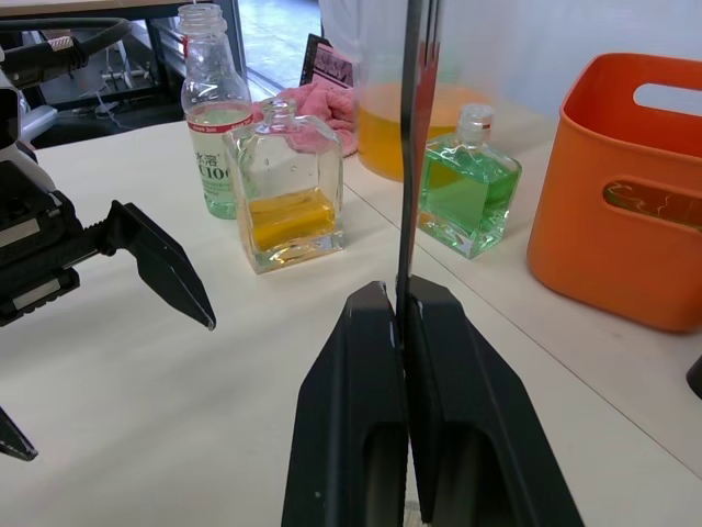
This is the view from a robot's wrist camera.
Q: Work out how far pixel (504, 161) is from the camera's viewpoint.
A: 14.7 inches
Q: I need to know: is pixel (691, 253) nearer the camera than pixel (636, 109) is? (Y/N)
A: Y
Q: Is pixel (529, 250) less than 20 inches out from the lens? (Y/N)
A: Y
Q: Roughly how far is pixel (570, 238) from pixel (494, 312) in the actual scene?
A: 3.2 inches
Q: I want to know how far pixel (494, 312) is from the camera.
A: 13.9 inches
